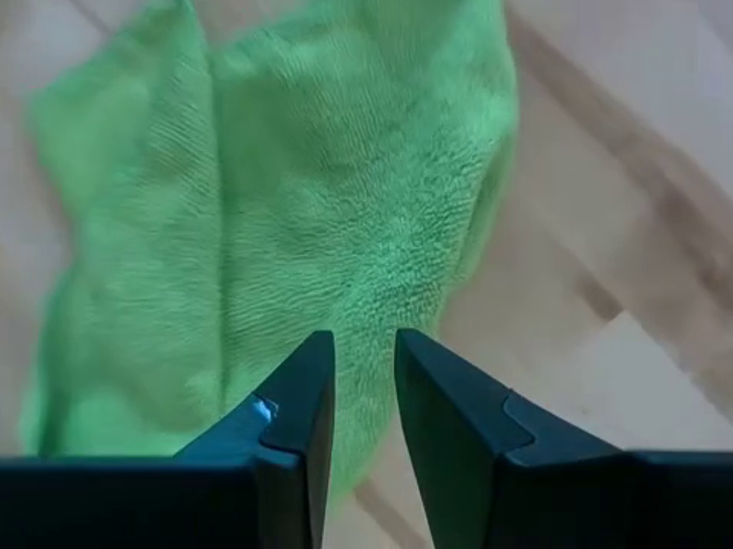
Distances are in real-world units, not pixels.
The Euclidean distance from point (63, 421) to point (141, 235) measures 92 mm.
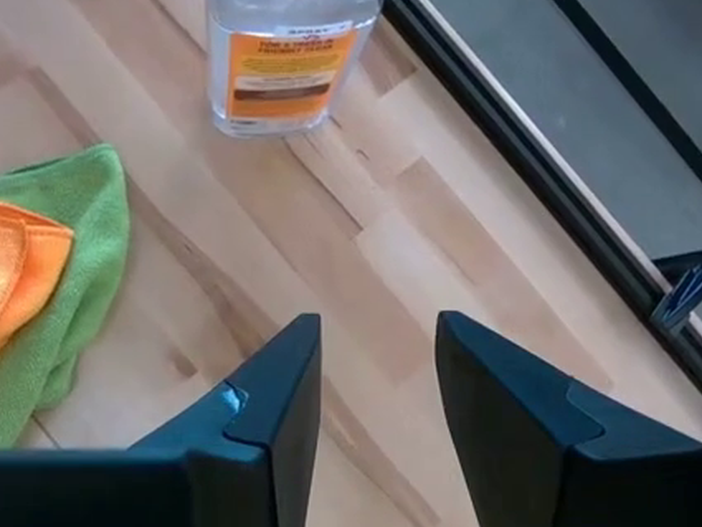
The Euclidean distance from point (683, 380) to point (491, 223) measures 194 mm.
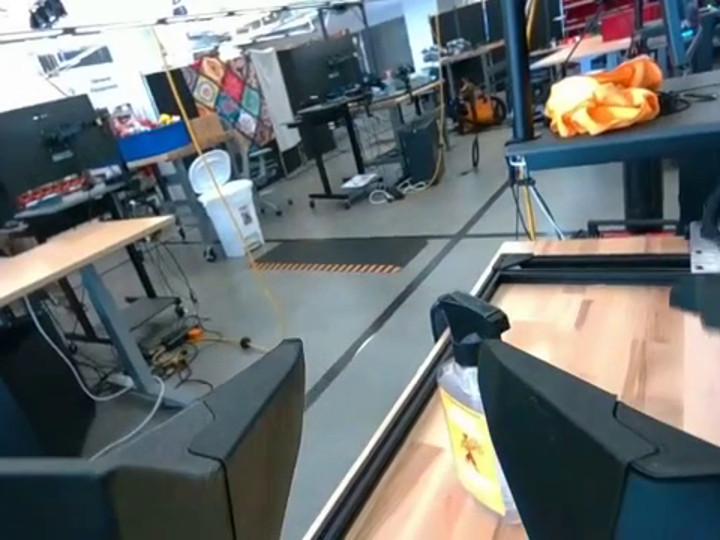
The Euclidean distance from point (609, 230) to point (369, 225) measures 2451 mm.
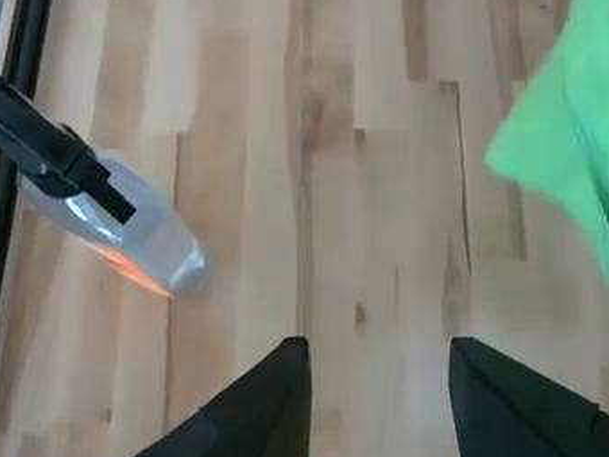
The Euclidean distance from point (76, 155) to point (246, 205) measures 233 mm.
